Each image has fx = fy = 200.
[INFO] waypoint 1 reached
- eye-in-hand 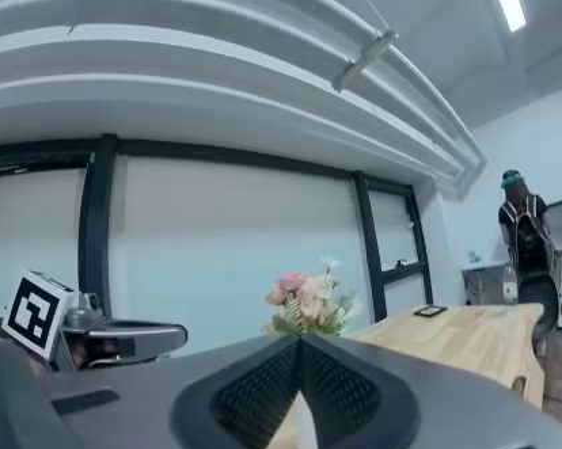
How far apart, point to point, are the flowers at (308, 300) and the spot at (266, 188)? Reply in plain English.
It's about 40.7 inches.
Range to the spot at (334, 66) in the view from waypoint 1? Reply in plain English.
Maybe 32.9 inches.
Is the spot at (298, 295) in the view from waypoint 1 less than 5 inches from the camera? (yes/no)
No
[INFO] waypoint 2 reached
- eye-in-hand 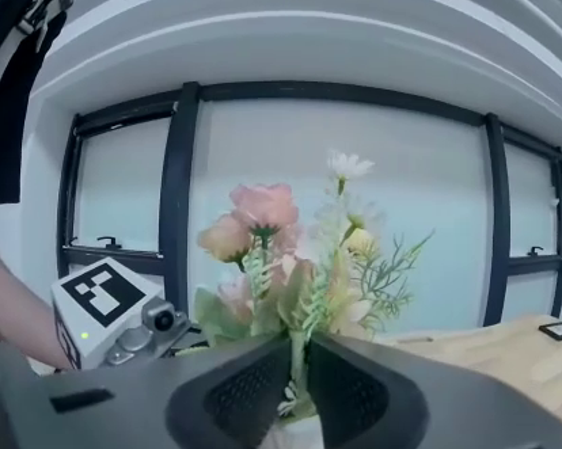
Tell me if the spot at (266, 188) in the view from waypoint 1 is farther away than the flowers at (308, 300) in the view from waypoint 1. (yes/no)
Yes
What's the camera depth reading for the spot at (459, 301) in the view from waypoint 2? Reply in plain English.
32.2 inches.
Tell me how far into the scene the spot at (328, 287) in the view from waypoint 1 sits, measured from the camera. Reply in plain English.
It's about 11.2 inches away.
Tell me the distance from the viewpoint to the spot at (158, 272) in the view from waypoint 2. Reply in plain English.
Close to 34.3 inches.
